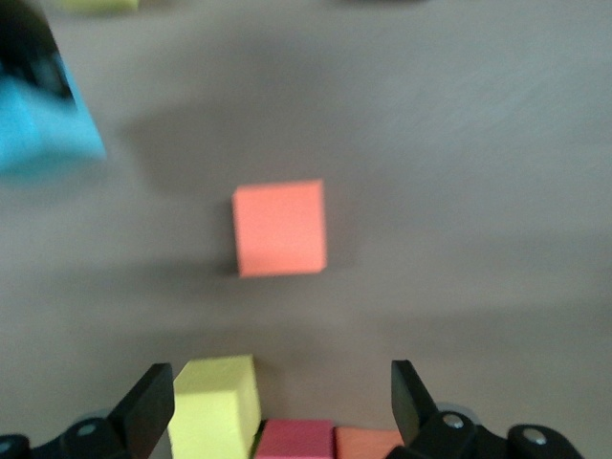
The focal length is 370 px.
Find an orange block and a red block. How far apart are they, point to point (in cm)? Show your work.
Orange block: pixel (279, 217), depth ≈ 25.8 cm
Red block: pixel (288, 439), depth ≈ 31.0 cm
Difference across the image ≈ 18.5 cm
Depth difference = 31.0 - 25.8 = 5.2 cm
Total distance = sqrt(difference across the image^2 + depth difference^2) = sqrt(18.5^2 + 5.2^2) = 19.2 cm
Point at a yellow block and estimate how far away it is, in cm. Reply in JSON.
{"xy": [215, 421], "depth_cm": 28.1}
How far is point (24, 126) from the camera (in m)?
0.195
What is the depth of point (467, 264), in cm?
31.3
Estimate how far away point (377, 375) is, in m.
0.331
